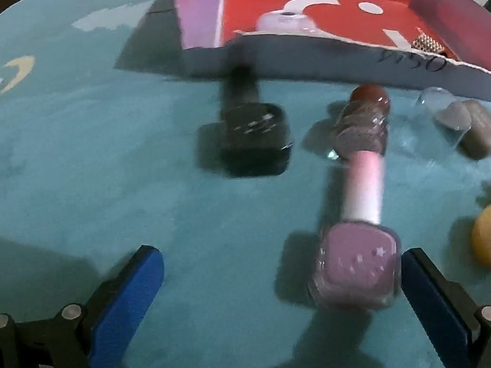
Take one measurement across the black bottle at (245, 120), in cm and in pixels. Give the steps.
Physical size: about 3.2 cm
Endpoints: (221, 120), (286, 120)
Size in pixels = 286 - 221 = 65 px
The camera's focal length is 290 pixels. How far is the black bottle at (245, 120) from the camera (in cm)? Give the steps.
Depth = focal length * physical size / size in pixels = 290 * 3.2 / 65 = 14.3 cm
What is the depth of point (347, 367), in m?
0.09
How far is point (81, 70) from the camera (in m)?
0.18
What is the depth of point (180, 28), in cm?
15.7
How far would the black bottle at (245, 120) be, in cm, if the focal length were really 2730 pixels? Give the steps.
Depth = focal length * physical size / size in pixels = 2730 * 3.2 / 65 = 134.4 cm
